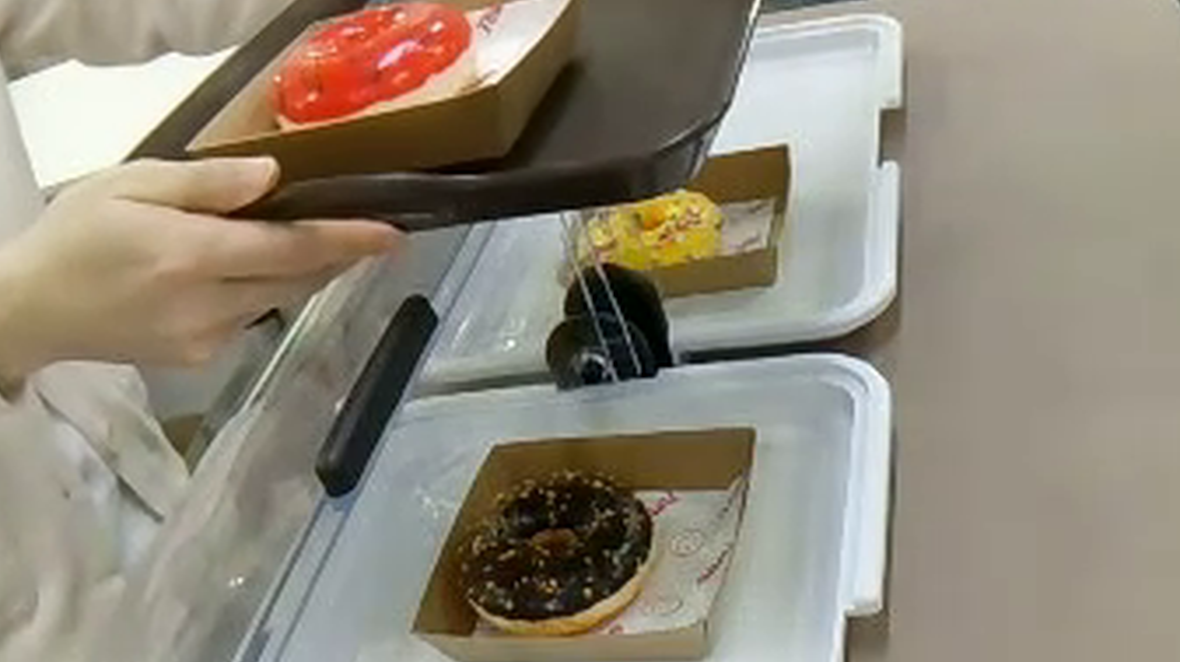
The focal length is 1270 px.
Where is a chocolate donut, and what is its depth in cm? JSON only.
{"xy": [558, 562], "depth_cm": 57.2}
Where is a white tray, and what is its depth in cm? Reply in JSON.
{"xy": [814, 96], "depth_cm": 94.2}
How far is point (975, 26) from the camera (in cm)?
101.2
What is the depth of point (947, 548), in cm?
57.5
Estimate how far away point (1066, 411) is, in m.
0.63
